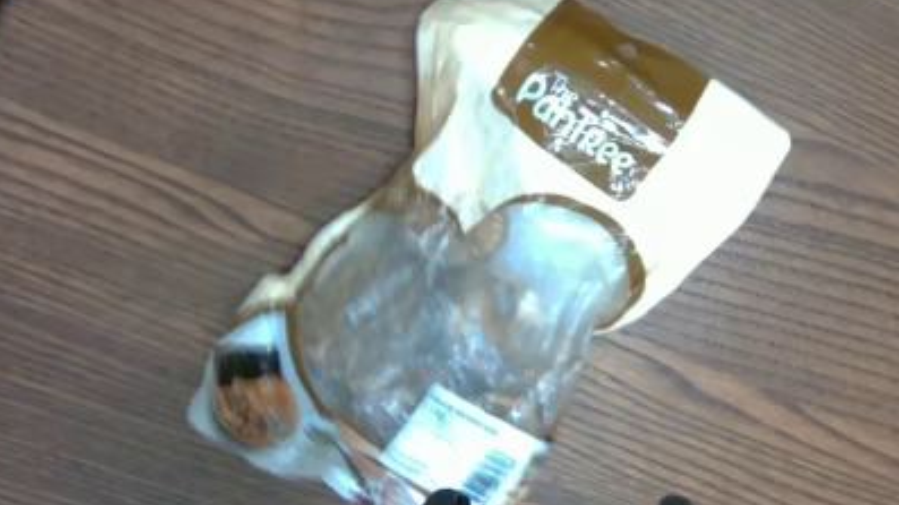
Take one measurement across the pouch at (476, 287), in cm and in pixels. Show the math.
Actual span ~ 21.7 cm
Edge pixels: (344, 497), (633, 39)
Span in pixels = sqrt((633 - 344)**2 + (497 - 39)**2) = 542 px
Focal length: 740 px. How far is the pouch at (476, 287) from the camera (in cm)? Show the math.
Distance from the camera = focal length * actual span / span in pixels = 740 * 21.7 / 542 = 29.6 cm
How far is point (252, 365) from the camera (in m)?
0.28
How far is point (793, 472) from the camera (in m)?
0.34
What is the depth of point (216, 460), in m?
0.29
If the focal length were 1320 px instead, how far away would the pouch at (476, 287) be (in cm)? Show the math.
Distance from the camera = focal length * actual span / span in pixels = 1320 * 21.7 / 542 = 52.8 cm
